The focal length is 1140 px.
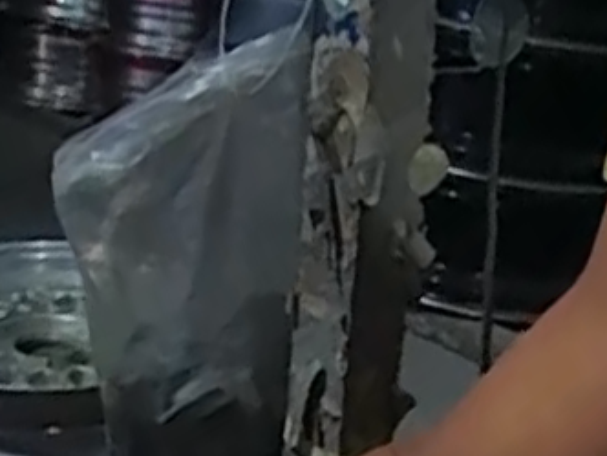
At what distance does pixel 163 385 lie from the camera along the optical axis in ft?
2.41

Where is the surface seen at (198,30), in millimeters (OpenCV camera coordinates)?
(-190, -356, 2066)

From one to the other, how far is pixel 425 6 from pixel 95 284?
26.9 cm

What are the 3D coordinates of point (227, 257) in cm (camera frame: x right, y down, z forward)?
(-4.8, 1.9, 72.6)

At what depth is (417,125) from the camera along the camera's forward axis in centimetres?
66.3

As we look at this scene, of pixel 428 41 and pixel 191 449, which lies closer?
pixel 428 41

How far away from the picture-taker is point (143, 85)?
2280mm

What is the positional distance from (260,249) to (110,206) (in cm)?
9.9

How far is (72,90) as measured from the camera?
2.51m

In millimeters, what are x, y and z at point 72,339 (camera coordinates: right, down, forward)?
(-268, 129, 1315)

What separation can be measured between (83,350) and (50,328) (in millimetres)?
61

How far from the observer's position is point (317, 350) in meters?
0.70

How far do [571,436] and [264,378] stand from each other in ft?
1.42

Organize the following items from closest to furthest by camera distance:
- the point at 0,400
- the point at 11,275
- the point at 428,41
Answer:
the point at 428,41 < the point at 0,400 < the point at 11,275

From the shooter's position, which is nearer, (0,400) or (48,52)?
(0,400)

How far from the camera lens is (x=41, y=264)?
141.4 cm

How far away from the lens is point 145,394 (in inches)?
28.59

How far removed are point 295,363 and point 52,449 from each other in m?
0.49

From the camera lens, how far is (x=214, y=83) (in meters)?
0.67

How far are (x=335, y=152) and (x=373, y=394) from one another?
16.1 cm

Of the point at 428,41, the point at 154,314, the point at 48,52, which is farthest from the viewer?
the point at 48,52

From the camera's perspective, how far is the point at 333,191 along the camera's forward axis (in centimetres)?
65.9

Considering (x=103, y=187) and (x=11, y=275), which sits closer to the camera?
(x=103, y=187)
